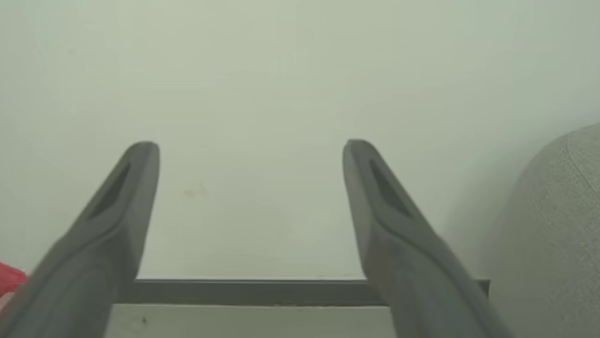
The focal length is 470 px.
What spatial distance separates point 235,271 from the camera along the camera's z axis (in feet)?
2.313

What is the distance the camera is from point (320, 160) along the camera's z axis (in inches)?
23.06

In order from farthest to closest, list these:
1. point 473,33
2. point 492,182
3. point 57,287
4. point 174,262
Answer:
point 174,262
point 492,182
point 473,33
point 57,287

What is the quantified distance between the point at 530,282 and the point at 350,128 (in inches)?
9.48

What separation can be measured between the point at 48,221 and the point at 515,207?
628 millimetres

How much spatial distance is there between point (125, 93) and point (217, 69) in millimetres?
126

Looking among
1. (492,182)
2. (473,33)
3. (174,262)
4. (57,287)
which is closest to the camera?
(57,287)

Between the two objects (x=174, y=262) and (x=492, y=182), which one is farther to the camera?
(x=174, y=262)

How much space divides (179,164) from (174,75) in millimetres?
123

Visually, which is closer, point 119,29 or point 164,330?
point 119,29

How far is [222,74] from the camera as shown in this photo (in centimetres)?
53.8

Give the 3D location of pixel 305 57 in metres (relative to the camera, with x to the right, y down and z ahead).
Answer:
(0.007, -0.124, 0.517)

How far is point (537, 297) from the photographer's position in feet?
1.369

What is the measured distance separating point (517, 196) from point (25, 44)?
58.2 cm

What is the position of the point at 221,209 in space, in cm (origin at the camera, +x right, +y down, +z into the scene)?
(-10.8, 5.6, 64.5)

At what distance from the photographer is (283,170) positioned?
1.966ft

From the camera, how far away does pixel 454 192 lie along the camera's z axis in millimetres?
590

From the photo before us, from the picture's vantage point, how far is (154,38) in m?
0.522

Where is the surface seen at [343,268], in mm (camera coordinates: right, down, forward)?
(61, 140, 677)

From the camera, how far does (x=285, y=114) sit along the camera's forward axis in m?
0.556

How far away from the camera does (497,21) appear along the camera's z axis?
474mm

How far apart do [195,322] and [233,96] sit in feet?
1.225

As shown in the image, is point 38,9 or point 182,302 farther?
point 182,302
